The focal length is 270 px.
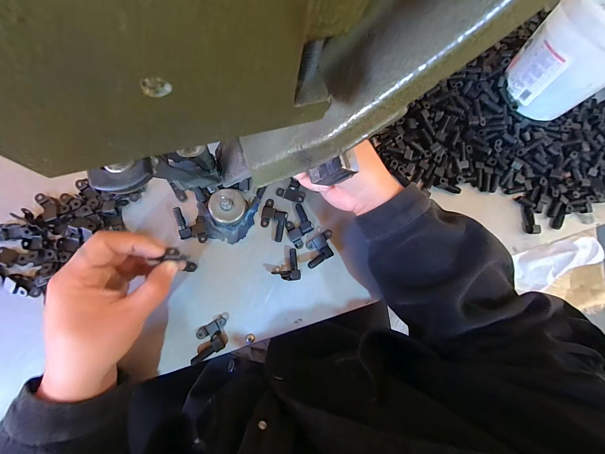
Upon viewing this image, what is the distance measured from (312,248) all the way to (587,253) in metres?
1.358

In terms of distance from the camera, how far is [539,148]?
0.381 metres

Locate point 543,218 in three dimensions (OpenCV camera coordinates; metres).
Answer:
(0.327, -0.011, 0.377)

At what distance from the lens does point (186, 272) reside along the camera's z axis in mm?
305

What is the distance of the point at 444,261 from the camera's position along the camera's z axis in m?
0.264

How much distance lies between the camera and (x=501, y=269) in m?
0.287

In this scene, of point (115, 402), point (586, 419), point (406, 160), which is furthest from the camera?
point (406, 160)

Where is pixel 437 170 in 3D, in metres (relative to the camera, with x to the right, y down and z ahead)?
(0.175, -0.074, 0.360)

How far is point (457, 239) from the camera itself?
10.58 inches

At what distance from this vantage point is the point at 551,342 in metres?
0.241

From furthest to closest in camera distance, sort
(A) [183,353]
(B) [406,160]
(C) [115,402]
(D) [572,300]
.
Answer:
1. (D) [572,300]
2. (B) [406,160]
3. (A) [183,353]
4. (C) [115,402]

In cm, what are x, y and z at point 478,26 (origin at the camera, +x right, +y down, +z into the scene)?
(5.1, -5.8, 8.0)

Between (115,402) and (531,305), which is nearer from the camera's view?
(115,402)

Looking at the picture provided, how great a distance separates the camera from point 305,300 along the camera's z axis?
31.8cm

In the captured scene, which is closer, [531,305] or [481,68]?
[531,305]

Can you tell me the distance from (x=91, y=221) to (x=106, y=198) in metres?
0.029

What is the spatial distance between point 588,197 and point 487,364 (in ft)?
1.025

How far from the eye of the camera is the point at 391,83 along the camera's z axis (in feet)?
0.324

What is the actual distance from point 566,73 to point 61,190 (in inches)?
23.10

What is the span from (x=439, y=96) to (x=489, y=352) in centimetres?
30.9

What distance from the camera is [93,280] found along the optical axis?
0.202 meters

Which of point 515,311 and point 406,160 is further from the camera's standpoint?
point 406,160

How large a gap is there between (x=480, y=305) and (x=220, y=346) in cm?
26.0
